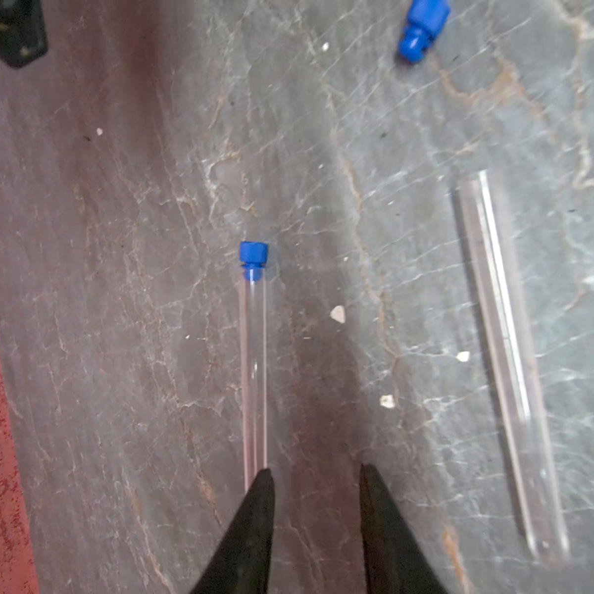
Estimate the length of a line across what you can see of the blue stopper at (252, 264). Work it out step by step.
True span ~ 2.1 cm
Opposite edges: (251, 280), (254, 242)
Apparent span = sqrt((254 - 251)**2 + (280 - 242)**2) = 38 px
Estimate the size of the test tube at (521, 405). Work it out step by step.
True span ~ 15.8 cm
Opposite edges: (478, 174), (552, 564)
Apparent span = sqrt((552 - 478)**2 + (564 - 174)**2) = 397 px
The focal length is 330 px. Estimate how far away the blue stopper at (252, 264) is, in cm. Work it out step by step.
Depth = focal length * true span / apparent span = 330 * 2.1 / 38 = 18.2 cm
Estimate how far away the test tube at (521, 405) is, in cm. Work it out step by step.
Depth = focal length * true span / apparent span = 330 * 15.8 / 397 = 13.1 cm
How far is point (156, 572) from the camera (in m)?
0.29
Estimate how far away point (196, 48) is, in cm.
20.8
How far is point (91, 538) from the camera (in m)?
0.34
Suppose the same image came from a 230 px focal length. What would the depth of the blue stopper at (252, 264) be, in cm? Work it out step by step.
Depth = focal length * true span / apparent span = 230 * 2.1 / 38 = 12.7 cm
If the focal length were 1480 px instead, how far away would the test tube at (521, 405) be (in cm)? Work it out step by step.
Depth = focal length * true span / apparent span = 1480 * 15.8 / 397 = 58.9 cm
